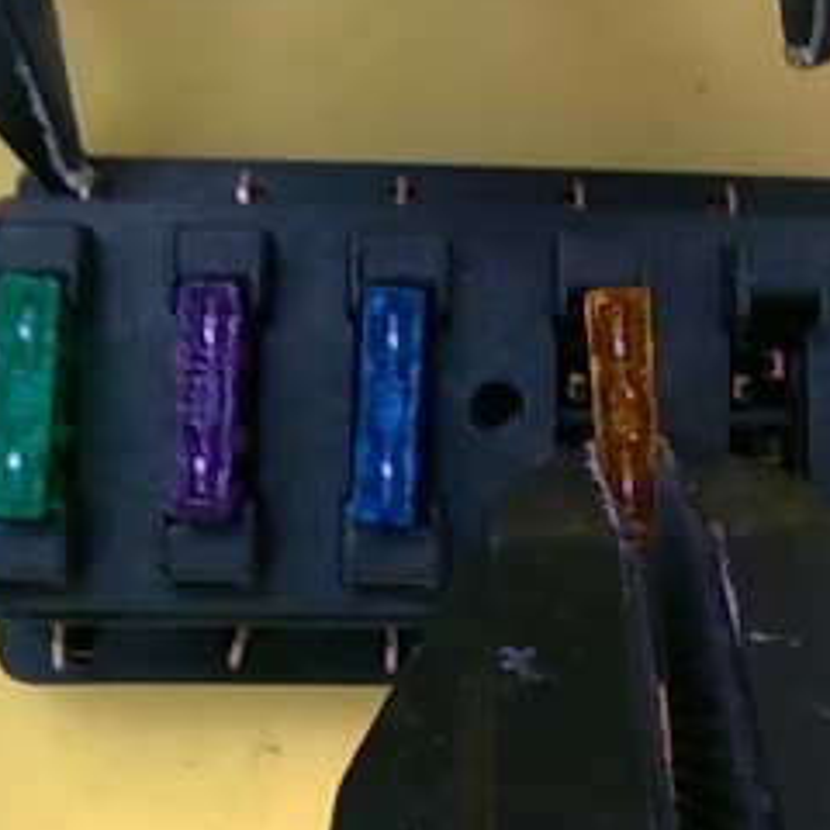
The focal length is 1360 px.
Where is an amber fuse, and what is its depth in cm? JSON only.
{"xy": [613, 361], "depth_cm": 11.7}
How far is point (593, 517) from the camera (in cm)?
8.2
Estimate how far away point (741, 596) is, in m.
0.073
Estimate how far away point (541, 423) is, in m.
0.124
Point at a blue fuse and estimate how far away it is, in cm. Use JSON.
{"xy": [395, 395], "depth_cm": 12.1}
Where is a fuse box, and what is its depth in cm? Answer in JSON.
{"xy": [482, 434], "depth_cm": 12.4}
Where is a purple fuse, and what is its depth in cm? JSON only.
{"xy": [205, 402], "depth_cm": 12.0}
